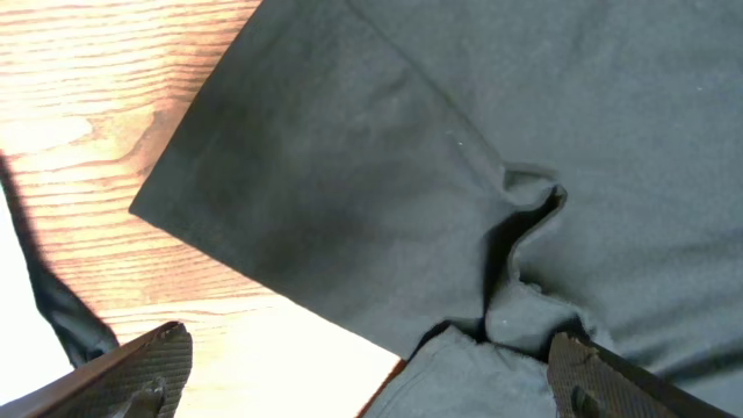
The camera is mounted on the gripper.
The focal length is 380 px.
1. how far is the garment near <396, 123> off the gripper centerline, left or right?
Best guess: 0.5 in to the right.
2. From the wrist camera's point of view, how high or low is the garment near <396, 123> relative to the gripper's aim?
That's 0.8 in up, gripper frame.
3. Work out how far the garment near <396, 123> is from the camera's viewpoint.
The depth is 8.5 in.
